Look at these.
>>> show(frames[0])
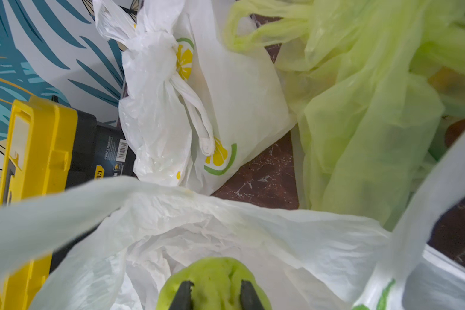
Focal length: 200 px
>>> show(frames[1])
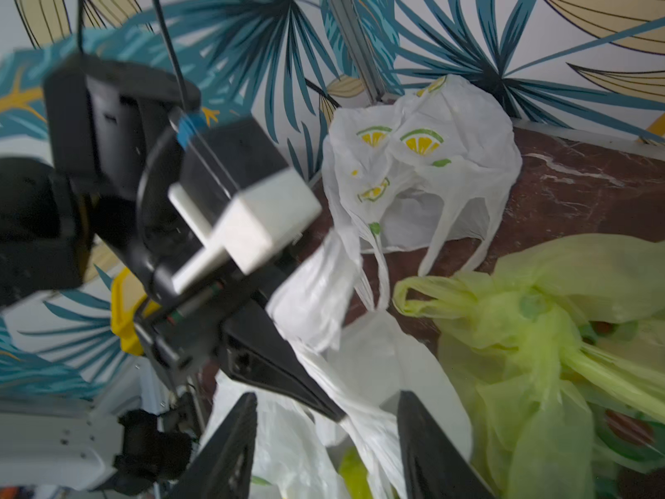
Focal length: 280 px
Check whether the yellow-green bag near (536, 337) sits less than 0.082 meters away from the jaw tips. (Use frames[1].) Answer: No.
